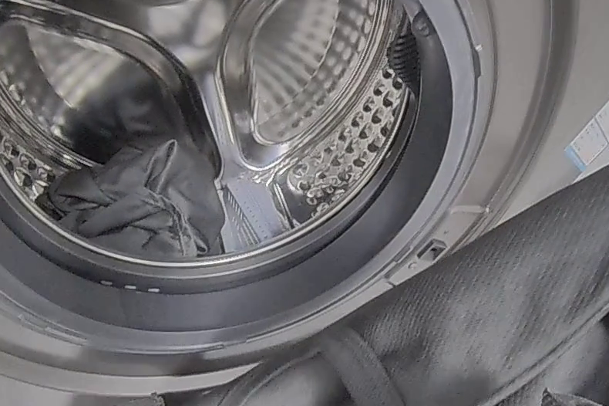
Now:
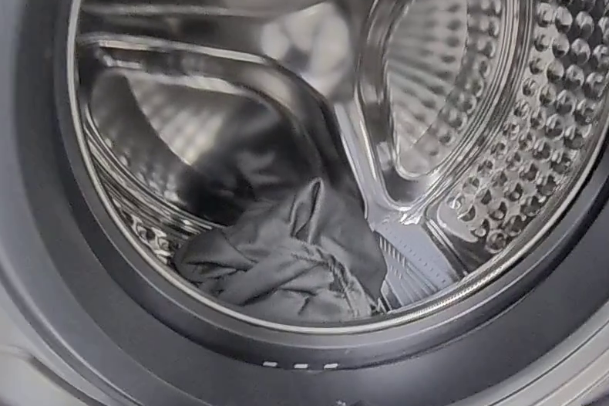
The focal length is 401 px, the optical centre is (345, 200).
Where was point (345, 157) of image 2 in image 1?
[207, 122]
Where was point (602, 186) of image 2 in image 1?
[375, 190]
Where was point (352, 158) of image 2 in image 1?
[214, 123]
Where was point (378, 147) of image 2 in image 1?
[240, 115]
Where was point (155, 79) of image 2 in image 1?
[50, 33]
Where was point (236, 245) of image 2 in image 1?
[100, 184]
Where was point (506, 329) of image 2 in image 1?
[284, 283]
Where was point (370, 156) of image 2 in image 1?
[229, 123]
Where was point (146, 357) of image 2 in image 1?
[14, 268]
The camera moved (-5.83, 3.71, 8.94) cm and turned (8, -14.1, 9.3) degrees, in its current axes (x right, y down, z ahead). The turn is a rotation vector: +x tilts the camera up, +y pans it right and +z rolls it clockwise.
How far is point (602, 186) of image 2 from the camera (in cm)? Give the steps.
Match in image 1: (375, 190)
Lens distortion: too large to triangulate
Depth by eye ≈ 23.7 cm
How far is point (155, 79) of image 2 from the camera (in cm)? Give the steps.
Match in image 1: (50, 33)
Lens distortion: too large to triangulate
Depth by eye ≈ 35.4 cm
